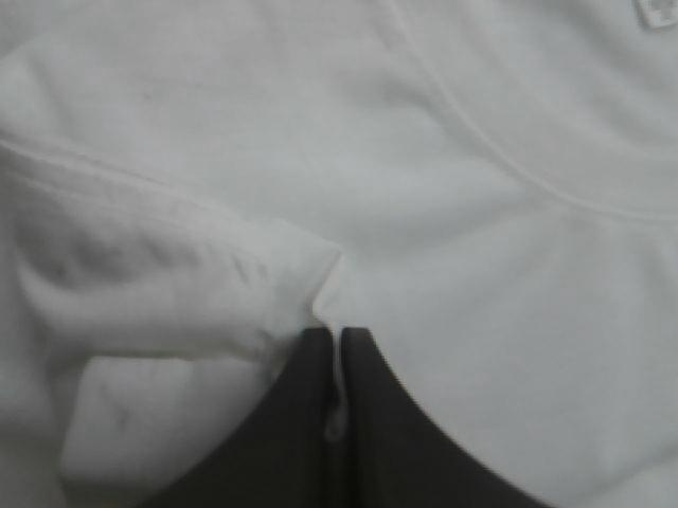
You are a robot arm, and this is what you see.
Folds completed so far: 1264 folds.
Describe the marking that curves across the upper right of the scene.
It is a thin, curved seam line.
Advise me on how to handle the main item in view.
Pinch gently and avoid snagging it.
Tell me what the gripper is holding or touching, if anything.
A fold of pale fabric.
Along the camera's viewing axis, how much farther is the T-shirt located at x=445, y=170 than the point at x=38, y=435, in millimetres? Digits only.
29
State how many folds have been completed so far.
So far, 1264 folds have been completed.
